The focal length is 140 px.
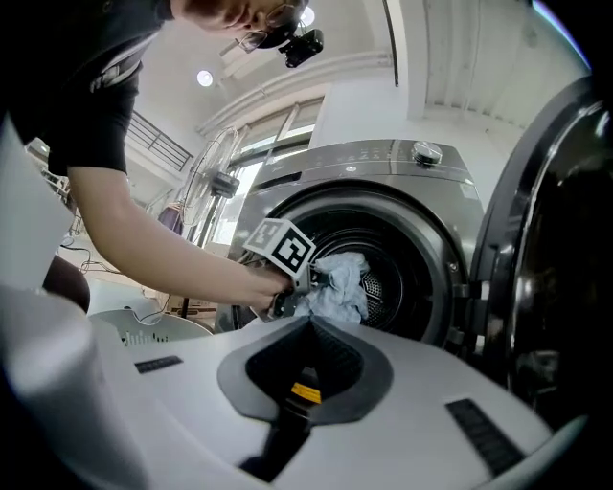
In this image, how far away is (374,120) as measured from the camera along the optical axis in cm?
134.0

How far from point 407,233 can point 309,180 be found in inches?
9.23

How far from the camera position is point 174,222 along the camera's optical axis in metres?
2.426

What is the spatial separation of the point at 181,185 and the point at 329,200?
5.119 metres

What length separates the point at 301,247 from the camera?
0.221 metres

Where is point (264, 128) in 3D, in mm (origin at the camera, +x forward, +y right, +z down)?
(3006, -1103, -2900)

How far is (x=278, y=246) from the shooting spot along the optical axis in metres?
0.198

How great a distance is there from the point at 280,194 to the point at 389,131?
1.686m

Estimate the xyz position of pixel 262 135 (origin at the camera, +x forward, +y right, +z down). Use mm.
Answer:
(2879, -1081, -2565)

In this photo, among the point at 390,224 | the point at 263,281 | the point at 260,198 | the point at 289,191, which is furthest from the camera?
the point at 260,198

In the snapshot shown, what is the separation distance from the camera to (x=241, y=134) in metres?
3.363

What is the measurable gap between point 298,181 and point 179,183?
16.636 ft

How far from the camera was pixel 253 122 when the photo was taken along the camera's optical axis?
340.4 cm

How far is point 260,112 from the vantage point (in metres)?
3.115

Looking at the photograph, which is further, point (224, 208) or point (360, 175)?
point (224, 208)

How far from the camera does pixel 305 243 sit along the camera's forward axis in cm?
22.5

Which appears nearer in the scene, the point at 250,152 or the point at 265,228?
the point at 265,228

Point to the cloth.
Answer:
(344, 282)
